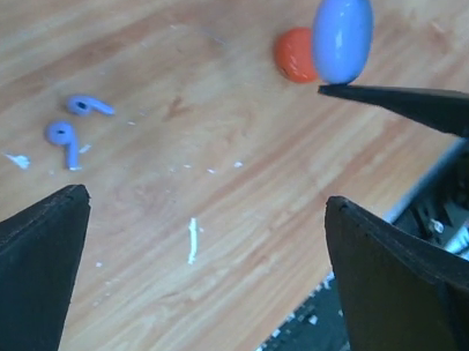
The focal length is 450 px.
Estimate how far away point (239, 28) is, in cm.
37.7
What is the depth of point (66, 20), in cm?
30.4
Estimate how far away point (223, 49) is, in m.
0.367
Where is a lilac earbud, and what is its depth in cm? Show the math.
Pixel: (60, 132)
Opposite edges: (52, 122), (78, 158)
Apparent size = sqrt((78 - 52)^2 + (158 - 122)^2) = 44 px
True size ≈ 2.8 cm
Distance from the camera = focal length * true size / apparent size = 450 * 2.8 / 44 = 28.6 cm
